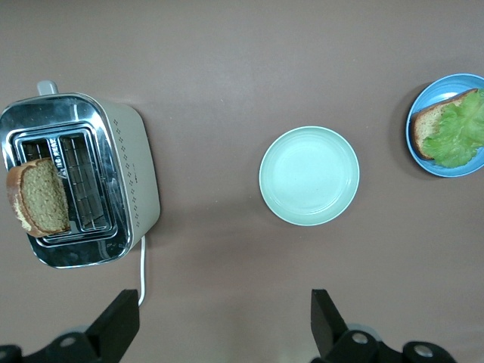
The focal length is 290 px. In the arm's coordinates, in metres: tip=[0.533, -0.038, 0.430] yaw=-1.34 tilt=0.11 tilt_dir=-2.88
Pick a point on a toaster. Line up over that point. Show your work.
Toaster: pixel (94, 140)
Spot straight below the gripper: (238, 173)
Gap right in the image ≈ -0.193 m
Gap up in the image ≈ 0.079 m
Image right, in the arm's axes = (cos(yaw), sin(yaw)) = (cos(-1.34), sin(-1.34)) = (0.229, -0.973)
Image up, in the arm's axes = (-sin(yaw), cos(yaw)) = (0.973, 0.229)
Move = gap right × image right + gap up × image up = -0.193 × (0.229, -0.973) + 0.079 × (0.973, 0.229) = (0.033, 0.206) m
New position = tip + move = (0.533, -0.038) + (0.033, 0.206) = (0.566, 0.168) m
Length of the move = √(0.033² + 0.206²) = 0.209 m
Lined up before the move (within 0.02 m)? 0.209 ≥ 0.02, so no
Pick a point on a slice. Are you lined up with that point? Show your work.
Slice: pixel (38, 200)
Spot straight below the gripper: (238, 173)
Gap right in the image ≈ -0.265 m
Gap up in the image ≈ 0.003 m
Image right, in the arm's axes = (cos(yaw), sin(yaw)) = (cos(-1.34), sin(-1.34)) = (0.229, -0.973)
Image up, in the arm's axes = (-sin(yaw), cos(yaw)) = (0.973, 0.229)
Move = gap right × image right + gap up × image up = -0.265 × (0.229, -0.973) + 0.003 × (0.973, 0.229) = (-0.058, 0.259) m
New position = tip + move = (0.533, -0.038) + (-0.058, 0.259) = (0.475, 0.221) m
Length of the move = √((-0.058)² + 0.259²) = 0.265 m
Lined up (within 0.02 m)? 0.265 ≥ 0.02, so no
